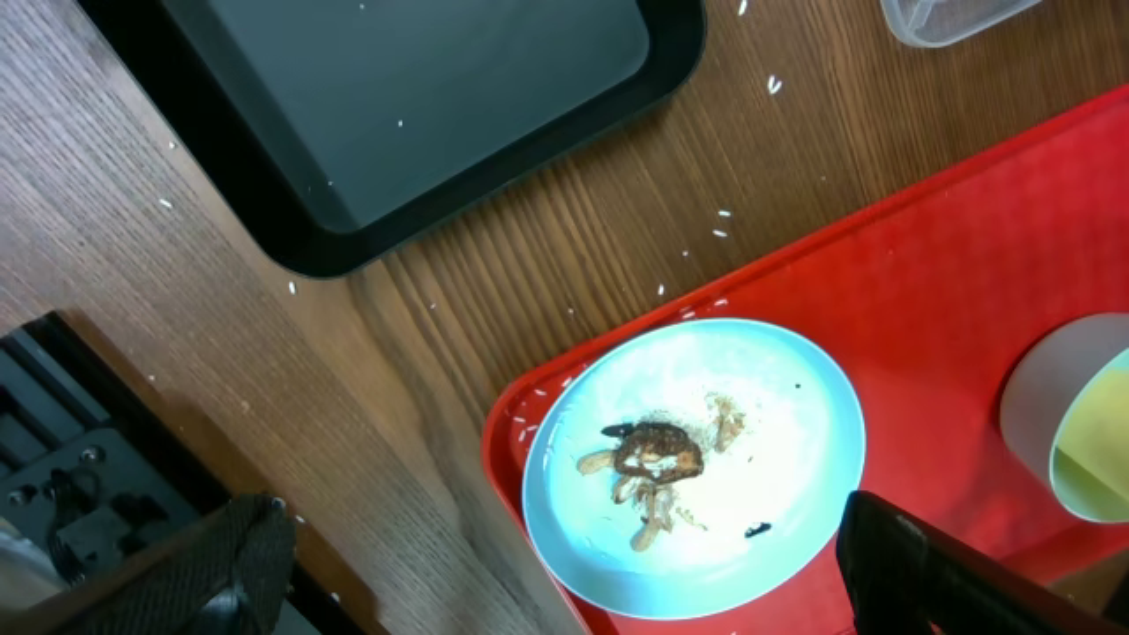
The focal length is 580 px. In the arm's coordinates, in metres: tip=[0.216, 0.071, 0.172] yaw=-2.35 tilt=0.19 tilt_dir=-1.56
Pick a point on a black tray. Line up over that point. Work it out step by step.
Black tray: pixel (323, 249)
Where the gripper would land: (512, 265)
Offset right in the picture ≈ -0.081 m
Offset up in the picture ≈ 0.013 m
Picture right, in the arm's axes = (cos(yaw), sin(yaw)) = (cos(-2.35), sin(-2.35)) = (-0.703, -0.711)
Picture up, in the arm's axes = (-sin(yaw), cos(yaw)) = (0.711, -0.703)
Move = offset right × picture right + offset up × picture up = -0.081 × (-0.703, -0.711) + 0.013 × (0.711, -0.703) = (0.066, 0.048) m
Target = tip + move = (0.216, 0.071) + (0.066, 0.048) = (0.282, 0.119) m
Length of the move = √(0.066² + 0.048²) = 0.082 m
Lined up already (within 0.02 m)? 0.082 ≥ 0.02, so no
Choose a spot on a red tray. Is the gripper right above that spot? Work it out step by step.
Red tray: pixel (930, 284)
Where the gripper would land: (512, 265)
Offset right in the picture ≈ 0.221 m
Offset up in the picture ≈ -0.014 m
Picture right, in the arm's axes = (cos(yaw), sin(yaw)) = (cos(-2.35), sin(-2.35)) = (-0.703, -0.711)
Picture up, in the arm's axes = (-sin(yaw), cos(yaw)) = (0.711, -0.703)
Move = offset right × picture right + offset up × picture up = 0.221 × (-0.703, -0.711) + (-0.014) × (0.711, -0.703) = (-0.165, -0.147) m
Target = tip + move = (0.216, 0.071) + (-0.165, -0.147) = (0.051, -0.076) m
Length of the move = √((-0.165)² + (-0.147)²) = 0.221 m
Lined up (within 0.02 m)? 0.221 ≥ 0.02, so no
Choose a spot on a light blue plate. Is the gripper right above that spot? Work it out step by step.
Light blue plate: pixel (695, 575)
Where the gripper would land: (512, 265)
Offset right in the picture ≈ 0.104 m
Offset up in the picture ≈ -0.186 m
Picture right, in the arm's axes = (cos(yaw), sin(yaw)) = (cos(-2.35), sin(-2.35)) = (-0.703, -0.711)
Picture up, in the arm's axes = (-sin(yaw), cos(yaw)) = (0.711, -0.703)
Move = offset right × picture right + offset up × picture up = 0.104 × (-0.703, -0.711) + (-0.186) × (0.711, -0.703) = (-0.205, 0.057) m
Target = tip + move = (0.216, 0.071) + (-0.205, 0.057) = (0.011, 0.128) m
Length of the move = √((-0.205)² + 0.057²) = 0.213 m
Lined up (within 0.02 m)? 0.213 ≥ 0.02, so no
